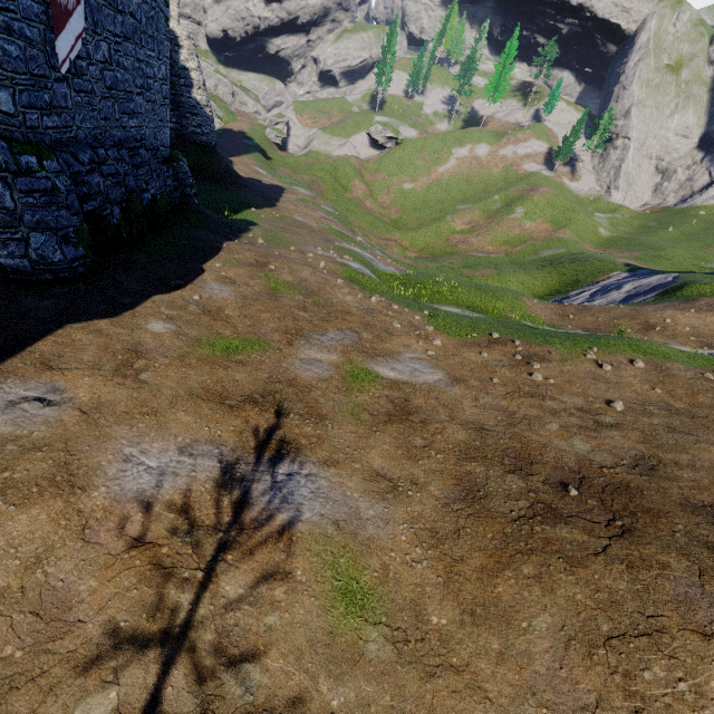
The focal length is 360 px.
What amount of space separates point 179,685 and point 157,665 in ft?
1.01

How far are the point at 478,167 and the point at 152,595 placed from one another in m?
80.1

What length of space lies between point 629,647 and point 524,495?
2.22 m

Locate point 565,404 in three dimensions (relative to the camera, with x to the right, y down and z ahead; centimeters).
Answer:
(513, 117, 880)

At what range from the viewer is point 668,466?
6664 mm

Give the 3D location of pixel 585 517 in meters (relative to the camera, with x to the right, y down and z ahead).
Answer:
(3.58, 2.51, 5.60)

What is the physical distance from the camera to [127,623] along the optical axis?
4.00 meters

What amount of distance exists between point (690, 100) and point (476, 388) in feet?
300

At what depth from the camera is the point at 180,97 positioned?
1176 inches

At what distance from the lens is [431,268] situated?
1567 inches

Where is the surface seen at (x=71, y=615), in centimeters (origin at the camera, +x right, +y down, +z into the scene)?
(-311, 282, 390)

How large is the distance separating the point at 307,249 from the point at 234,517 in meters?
15.6

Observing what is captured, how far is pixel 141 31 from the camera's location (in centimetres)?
1227

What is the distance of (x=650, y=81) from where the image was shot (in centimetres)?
6600

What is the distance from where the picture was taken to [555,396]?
9.12m

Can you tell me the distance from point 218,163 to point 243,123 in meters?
45.5

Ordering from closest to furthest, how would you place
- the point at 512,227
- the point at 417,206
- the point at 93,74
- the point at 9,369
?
the point at 9,369 → the point at 93,74 → the point at 512,227 → the point at 417,206

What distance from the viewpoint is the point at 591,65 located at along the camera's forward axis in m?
79.9

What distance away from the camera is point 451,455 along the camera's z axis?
279 inches

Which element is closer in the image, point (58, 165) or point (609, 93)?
point (58, 165)

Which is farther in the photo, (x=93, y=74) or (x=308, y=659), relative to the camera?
(x=93, y=74)

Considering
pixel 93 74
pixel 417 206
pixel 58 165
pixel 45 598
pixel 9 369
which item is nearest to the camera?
pixel 45 598

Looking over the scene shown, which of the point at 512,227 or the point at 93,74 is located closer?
the point at 93,74
